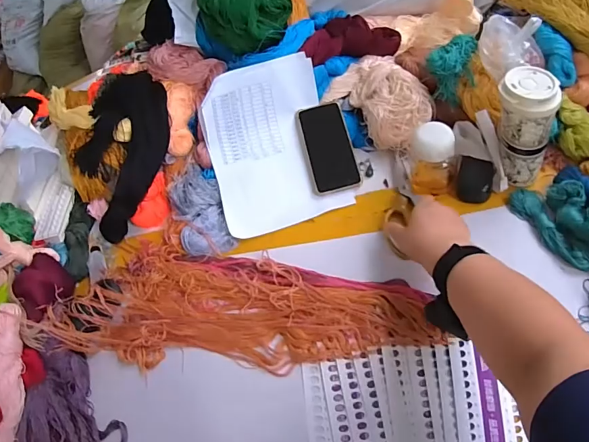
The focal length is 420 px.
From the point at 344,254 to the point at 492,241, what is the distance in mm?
217

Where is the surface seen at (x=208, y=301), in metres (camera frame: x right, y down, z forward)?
(-0.132, 0.122, 0.618)

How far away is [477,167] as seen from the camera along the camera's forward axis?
619 mm

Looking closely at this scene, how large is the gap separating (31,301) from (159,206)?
0.30 meters

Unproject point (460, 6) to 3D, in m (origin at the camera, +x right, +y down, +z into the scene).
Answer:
(0.325, -0.430, 0.707)

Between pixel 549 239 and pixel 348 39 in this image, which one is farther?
pixel 348 39

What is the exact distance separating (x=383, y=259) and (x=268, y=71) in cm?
37.2

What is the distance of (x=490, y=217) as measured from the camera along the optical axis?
0.58 metres

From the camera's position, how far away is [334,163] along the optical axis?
0.69 m

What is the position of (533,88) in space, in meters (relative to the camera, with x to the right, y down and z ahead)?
(0.306, -0.170, 0.456)

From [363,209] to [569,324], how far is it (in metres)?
0.41

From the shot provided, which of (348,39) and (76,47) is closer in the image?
(348,39)

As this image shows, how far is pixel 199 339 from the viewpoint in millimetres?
587

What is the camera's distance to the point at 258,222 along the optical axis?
67.3 cm

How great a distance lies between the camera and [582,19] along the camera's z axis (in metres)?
0.56

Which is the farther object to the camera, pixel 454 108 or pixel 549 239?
pixel 454 108

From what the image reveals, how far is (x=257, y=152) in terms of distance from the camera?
723mm

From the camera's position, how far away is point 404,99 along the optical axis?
647 millimetres

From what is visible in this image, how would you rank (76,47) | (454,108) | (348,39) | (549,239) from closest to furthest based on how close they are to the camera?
(549,239), (454,108), (348,39), (76,47)

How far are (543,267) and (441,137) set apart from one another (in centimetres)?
24.0

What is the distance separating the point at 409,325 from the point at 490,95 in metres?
0.39

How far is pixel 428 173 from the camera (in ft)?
2.06

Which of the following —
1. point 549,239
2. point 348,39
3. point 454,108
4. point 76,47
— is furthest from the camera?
point 76,47
